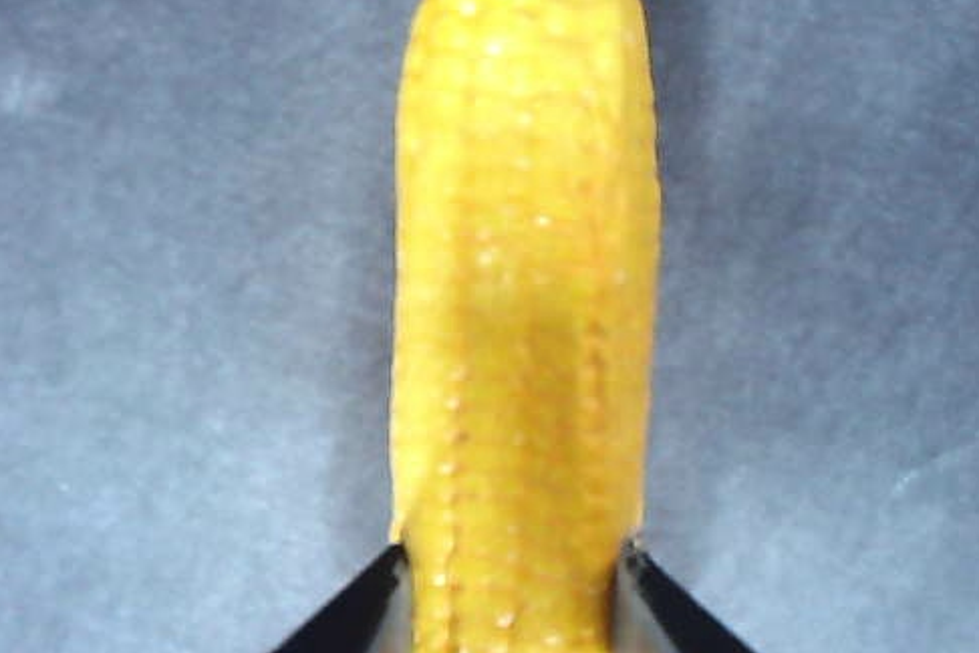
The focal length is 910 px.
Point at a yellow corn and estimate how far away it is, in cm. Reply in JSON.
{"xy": [528, 194], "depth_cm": 11.4}
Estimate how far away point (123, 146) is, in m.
0.15
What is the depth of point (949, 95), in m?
0.14
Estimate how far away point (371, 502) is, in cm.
15.9
